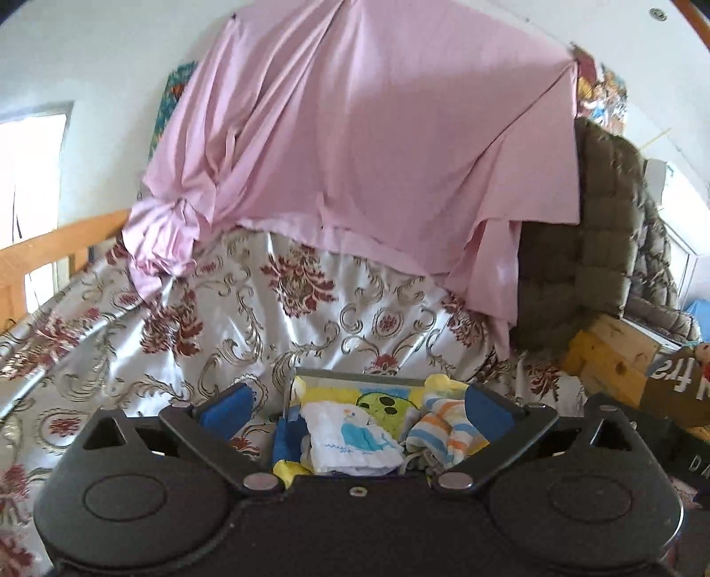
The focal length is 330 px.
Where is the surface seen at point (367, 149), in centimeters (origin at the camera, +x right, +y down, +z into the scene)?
(2.6, -47.2, 92.3)

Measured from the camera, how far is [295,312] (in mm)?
625

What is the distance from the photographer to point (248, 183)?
2.910 ft

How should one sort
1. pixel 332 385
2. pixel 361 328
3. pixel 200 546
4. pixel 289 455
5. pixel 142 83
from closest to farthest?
1. pixel 200 546
2. pixel 289 455
3. pixel 332 385
4. pixel 361 328
5. pixel 142 83

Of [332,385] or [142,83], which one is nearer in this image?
[332,385]

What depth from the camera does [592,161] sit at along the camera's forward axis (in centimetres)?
63.4

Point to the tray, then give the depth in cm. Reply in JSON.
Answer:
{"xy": [351, 375], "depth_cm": 54.8}

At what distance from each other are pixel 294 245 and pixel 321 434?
0.473m

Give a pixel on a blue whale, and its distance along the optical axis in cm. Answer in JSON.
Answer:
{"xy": [353, 440], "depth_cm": 36.3}

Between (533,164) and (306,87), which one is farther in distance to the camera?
(306,87)

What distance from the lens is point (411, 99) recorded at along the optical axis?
2.975 ft

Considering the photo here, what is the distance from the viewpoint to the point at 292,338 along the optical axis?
0.572 meters

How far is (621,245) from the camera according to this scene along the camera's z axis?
0.566 metres

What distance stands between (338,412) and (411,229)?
2.422 feet

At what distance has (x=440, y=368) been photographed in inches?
24.72

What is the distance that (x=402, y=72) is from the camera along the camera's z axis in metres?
0.884

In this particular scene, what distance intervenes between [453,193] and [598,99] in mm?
918

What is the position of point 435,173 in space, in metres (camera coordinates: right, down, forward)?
(0.241, -0.421, 0.970)

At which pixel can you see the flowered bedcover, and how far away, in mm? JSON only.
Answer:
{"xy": [266, 329], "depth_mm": 563}

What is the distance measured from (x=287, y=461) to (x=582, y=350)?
0.712m
